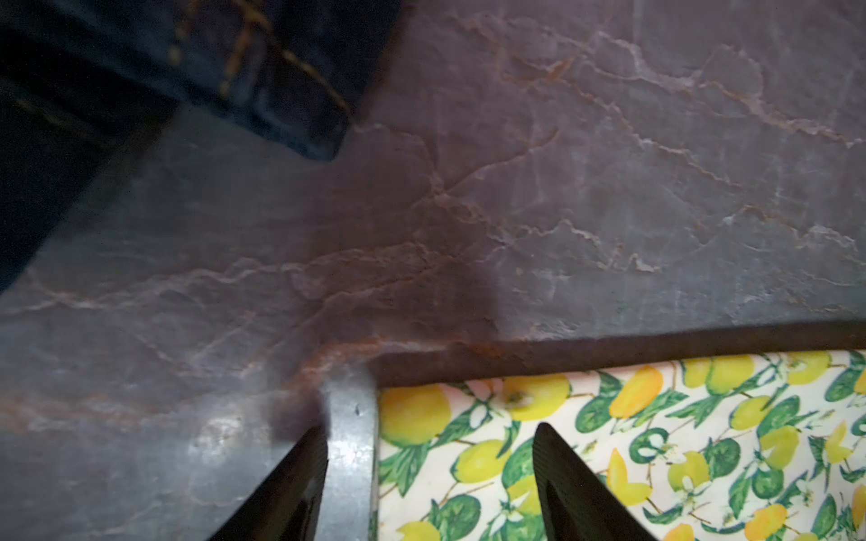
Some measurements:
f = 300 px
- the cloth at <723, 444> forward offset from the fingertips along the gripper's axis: 0.03 metres.
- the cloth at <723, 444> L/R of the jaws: Right.
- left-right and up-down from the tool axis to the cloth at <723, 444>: Right 0.14 metres, down 0.04 metres.
